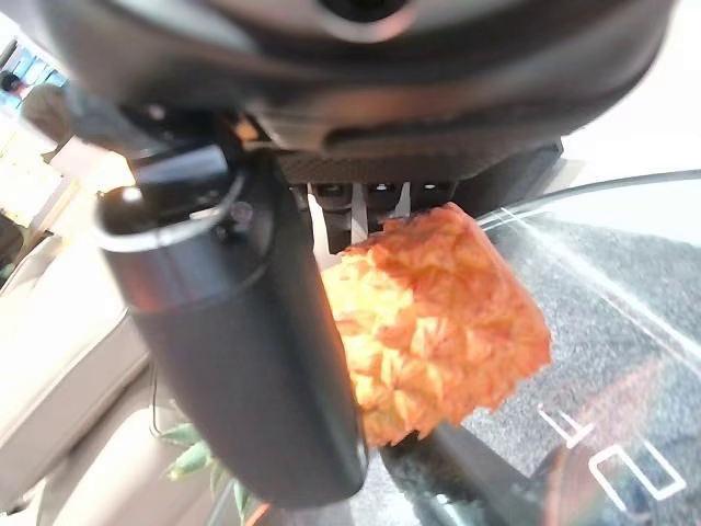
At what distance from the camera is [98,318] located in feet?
1.51

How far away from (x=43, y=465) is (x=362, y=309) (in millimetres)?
610

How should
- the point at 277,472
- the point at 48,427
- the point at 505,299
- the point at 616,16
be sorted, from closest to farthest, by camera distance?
the point at 616,16 → the point at 277,472 → the point at 505,299 → the point at 48,427

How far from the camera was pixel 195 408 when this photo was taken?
62 millimetres

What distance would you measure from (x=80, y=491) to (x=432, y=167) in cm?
62.7

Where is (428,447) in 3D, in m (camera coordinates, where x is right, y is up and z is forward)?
(0.024, -0.051, 0.097)

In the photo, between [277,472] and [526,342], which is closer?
[277,472]

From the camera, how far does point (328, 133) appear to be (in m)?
0.06

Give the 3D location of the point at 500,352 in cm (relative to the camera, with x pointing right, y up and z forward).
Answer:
(4.5, -2.3, 9.8)

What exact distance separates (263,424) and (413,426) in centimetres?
4.6

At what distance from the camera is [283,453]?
6.6cm

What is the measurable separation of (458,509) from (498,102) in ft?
0.39

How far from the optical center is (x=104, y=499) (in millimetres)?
442

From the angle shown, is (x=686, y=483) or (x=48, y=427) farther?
(x=48, y=427)

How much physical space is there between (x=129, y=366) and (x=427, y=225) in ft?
1.66

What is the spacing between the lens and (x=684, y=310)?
0.12 meters

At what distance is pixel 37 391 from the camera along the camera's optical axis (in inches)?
17.46

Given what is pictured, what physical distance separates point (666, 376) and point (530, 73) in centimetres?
13.4

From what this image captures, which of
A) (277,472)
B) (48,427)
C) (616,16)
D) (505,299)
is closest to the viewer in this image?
(616,16)

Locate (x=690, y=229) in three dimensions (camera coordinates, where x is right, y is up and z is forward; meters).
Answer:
(0.137, 0.017, 0.130)

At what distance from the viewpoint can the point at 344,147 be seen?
59mm

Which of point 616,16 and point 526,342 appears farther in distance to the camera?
point 526,342

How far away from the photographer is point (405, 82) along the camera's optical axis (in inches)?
1.84
